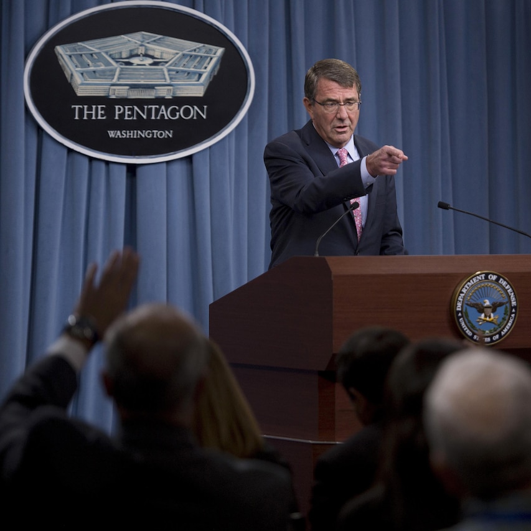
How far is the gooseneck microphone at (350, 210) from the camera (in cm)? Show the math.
Edge pixels: (358, 201), (313, 254)
Actual size across the view ~ 23.5 cm
Apparent size = sqrt((358 - 313)**2 + (254 - 201)**2) = 70 px
Focal length ~ 2590 px
Distance from the camera = focal length * actual size / apparent size = 2590 * 23.5 / 70 = 869.5 cm
